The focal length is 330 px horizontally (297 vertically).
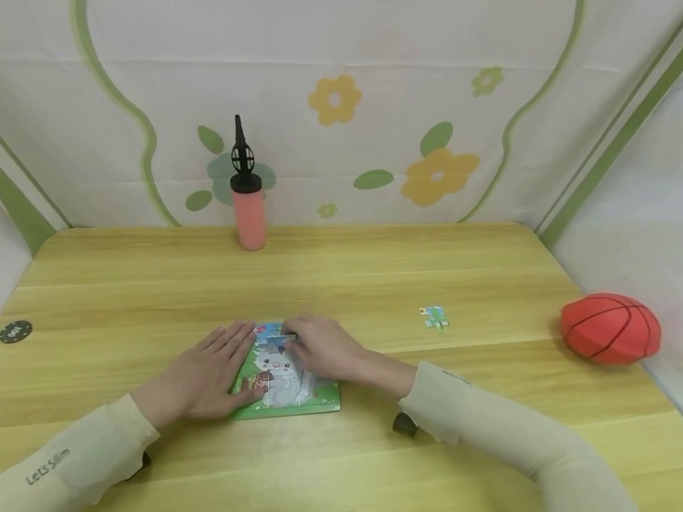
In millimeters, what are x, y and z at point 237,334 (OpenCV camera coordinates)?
(-157, 131, 492)

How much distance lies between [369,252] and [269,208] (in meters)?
0.220

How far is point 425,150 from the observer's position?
609mm

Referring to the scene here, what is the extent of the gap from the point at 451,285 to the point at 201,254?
1.553ft

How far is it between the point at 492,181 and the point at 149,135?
640mm

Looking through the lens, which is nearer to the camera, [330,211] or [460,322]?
[460,322]

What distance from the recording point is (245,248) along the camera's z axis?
0.628m

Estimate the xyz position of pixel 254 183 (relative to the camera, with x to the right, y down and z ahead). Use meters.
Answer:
(-0.137, -0.126, 0.513)

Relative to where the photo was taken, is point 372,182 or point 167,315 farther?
point 372,182

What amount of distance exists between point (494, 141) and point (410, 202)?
0.636 feet

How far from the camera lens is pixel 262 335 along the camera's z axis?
510 millimetres

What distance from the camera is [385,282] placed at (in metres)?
0.614

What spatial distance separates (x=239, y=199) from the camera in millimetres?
543

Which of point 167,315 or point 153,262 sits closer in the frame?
point 167,315

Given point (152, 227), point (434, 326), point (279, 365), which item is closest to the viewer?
point (279, 365)

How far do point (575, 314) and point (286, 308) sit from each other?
45.8 cm

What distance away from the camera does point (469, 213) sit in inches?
30.26

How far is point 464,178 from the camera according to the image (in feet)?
2.235

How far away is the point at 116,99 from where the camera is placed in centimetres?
44.7

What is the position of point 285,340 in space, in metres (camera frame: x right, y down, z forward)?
(-0.083, 0.137, 0.483)

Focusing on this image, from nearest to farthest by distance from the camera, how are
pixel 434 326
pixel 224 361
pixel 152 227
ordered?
pixel 224 361, pixel 434 326, pixel 152 227

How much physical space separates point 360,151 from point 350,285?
26.6 centimetres

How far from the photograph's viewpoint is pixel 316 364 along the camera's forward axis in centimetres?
41.5
